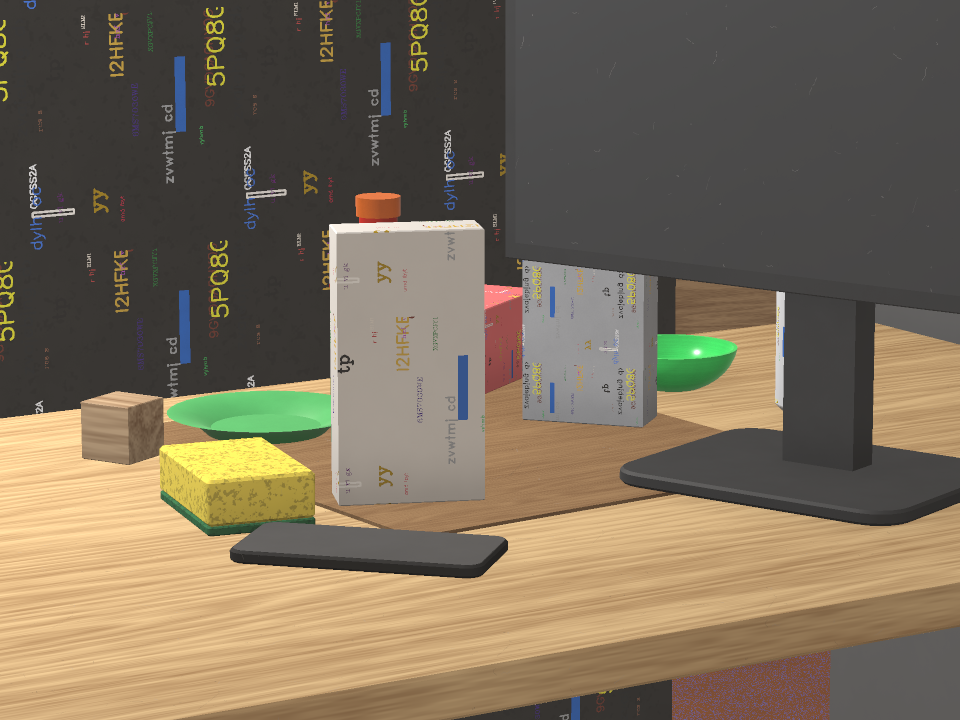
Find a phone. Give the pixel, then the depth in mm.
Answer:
(370, 550), 2132 mm

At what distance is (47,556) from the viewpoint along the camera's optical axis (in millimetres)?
2152

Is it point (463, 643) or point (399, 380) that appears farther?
point (399, 380)

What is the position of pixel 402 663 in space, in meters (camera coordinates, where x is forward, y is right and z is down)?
(1.921, -0.043, 0.167)

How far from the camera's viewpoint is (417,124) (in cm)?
301.3

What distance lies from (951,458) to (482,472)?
0.326 metres

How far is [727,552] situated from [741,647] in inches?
6.25

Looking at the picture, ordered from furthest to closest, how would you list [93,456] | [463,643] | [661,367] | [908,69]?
[661,367], [93,456], [908,69], [463,643]

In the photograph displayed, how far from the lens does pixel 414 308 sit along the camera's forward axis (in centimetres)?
225.0

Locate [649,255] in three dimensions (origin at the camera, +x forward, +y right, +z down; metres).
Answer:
(2.377, 0.115, -0.071)

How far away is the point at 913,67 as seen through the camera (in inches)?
87.80

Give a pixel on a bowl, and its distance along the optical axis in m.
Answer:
[691,361], 2.600 m

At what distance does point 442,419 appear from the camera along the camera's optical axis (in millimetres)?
2267

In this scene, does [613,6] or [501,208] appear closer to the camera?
[613,6]

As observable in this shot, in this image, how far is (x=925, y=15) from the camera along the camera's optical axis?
2219 millimetres

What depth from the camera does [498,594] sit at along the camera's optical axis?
206.2 cm

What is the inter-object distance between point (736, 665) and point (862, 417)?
14.13 inches

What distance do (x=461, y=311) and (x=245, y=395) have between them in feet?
1.098

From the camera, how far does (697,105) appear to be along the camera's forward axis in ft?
7.659
